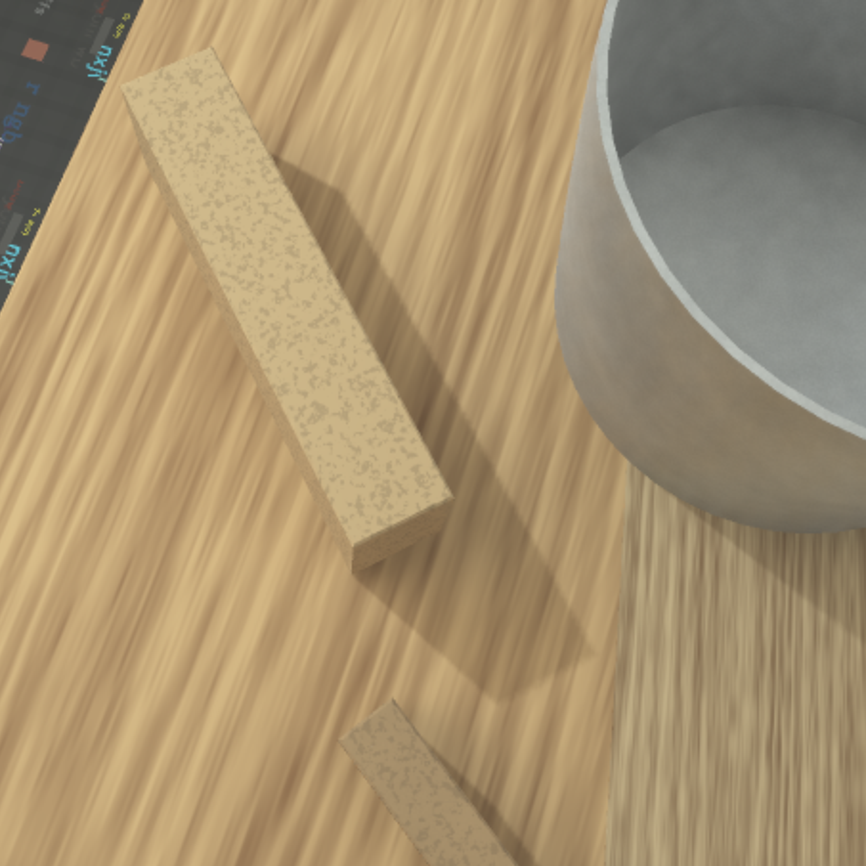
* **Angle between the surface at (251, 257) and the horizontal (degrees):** 0
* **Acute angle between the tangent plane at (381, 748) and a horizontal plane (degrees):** 0
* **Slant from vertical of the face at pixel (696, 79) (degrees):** 7
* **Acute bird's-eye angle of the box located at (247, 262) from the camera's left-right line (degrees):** 62
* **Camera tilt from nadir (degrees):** 17
